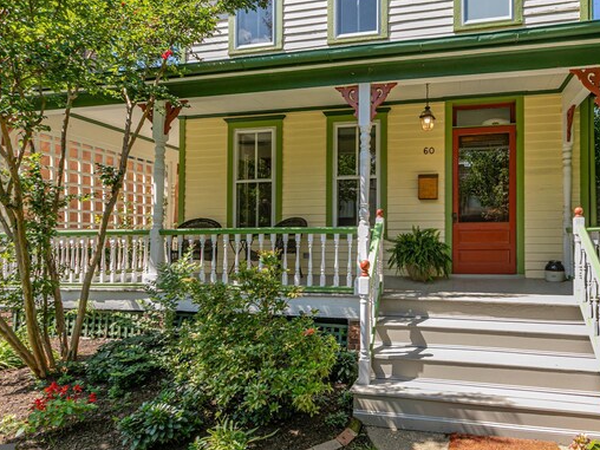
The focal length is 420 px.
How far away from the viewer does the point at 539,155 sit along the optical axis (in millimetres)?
5943

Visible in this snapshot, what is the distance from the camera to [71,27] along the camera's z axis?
13.5 ft

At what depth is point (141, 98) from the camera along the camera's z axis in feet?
16.2

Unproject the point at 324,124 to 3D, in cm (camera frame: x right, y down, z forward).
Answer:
(40, -165, 689)

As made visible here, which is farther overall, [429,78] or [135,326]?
[135,326]

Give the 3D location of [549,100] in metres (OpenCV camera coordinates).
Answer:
(3.59, -1.78, 5.93)

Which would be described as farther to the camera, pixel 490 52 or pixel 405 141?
pixel 405 141

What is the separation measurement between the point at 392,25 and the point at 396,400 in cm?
530

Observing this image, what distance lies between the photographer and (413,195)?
21.0ft

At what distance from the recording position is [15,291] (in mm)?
4542

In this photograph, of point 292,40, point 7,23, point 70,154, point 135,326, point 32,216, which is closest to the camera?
point 7,23

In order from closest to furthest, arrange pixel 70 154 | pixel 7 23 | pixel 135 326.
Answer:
pixel 7 23 → pixel 135 326 → pixel 70 154

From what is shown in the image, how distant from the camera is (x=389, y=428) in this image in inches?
136

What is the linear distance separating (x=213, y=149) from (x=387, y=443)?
560cm

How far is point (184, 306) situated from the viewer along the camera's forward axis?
17.8 ft

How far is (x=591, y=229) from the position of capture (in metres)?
4.17

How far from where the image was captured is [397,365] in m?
3.84

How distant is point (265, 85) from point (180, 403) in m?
3.75

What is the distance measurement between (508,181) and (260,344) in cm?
456

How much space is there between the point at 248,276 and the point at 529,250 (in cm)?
436

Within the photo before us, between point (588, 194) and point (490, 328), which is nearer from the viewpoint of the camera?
point (490, 328)

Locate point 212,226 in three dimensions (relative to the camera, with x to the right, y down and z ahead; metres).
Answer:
(-1.47, 0.02, 7.10)

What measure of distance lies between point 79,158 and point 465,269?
710cm
